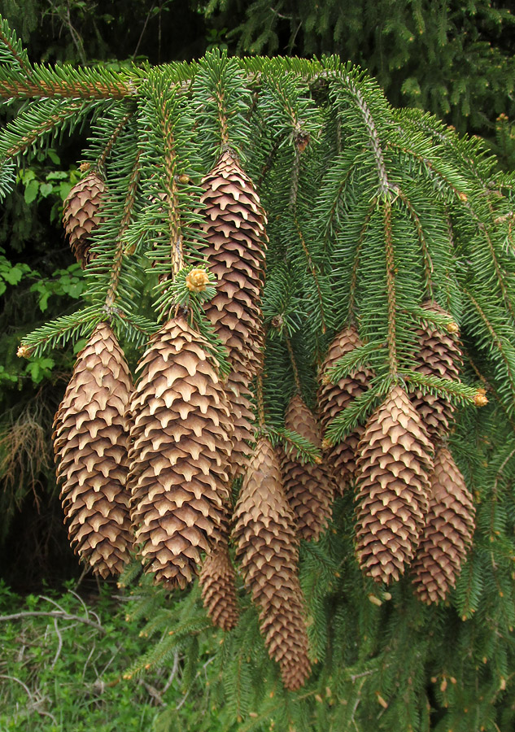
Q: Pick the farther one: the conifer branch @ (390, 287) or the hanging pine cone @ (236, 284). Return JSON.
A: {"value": "conifer branch"}
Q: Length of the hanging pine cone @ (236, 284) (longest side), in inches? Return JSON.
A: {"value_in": 5.5}
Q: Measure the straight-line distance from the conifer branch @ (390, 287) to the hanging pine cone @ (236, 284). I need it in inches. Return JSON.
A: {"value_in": 3.9}
